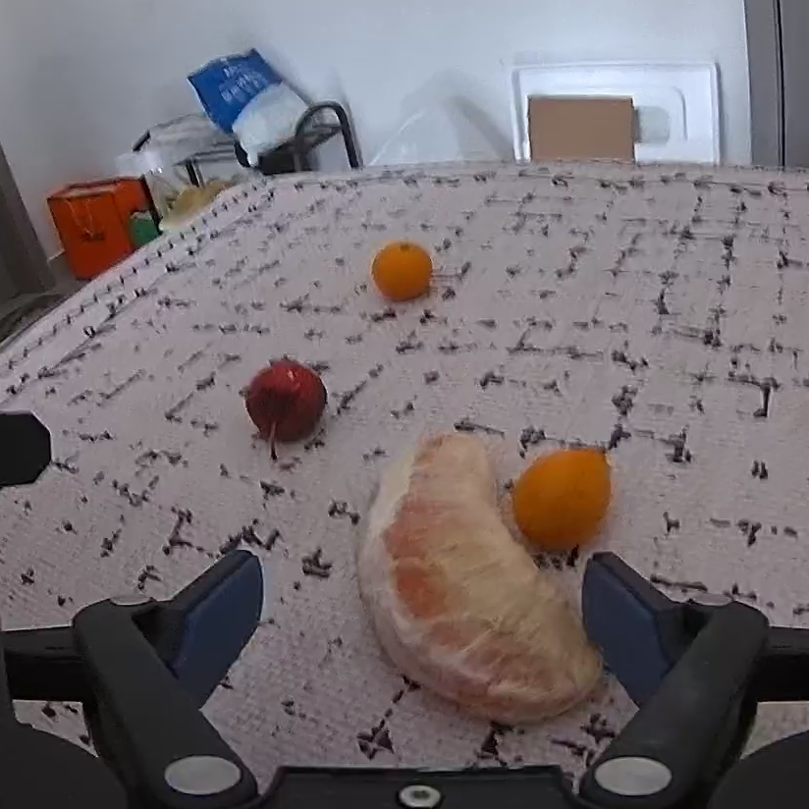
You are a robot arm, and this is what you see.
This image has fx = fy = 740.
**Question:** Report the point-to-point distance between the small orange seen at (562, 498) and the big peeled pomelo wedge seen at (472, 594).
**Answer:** 35 millimeters.

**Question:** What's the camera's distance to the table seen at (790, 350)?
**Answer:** 222 millimeters.

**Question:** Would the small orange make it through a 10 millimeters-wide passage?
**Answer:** No.

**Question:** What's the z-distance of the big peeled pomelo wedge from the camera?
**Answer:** 155 millimeters.

